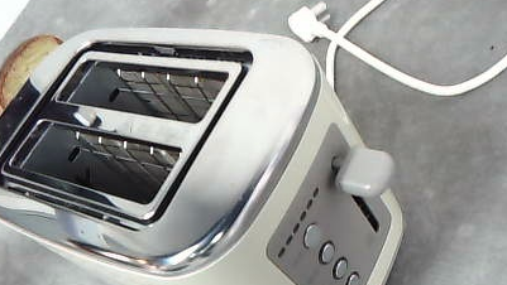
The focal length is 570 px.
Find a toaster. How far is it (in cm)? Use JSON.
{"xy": [195, 165], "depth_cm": 29.0}
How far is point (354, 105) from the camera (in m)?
0.52
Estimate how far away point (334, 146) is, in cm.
31.2
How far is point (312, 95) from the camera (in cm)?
29.4
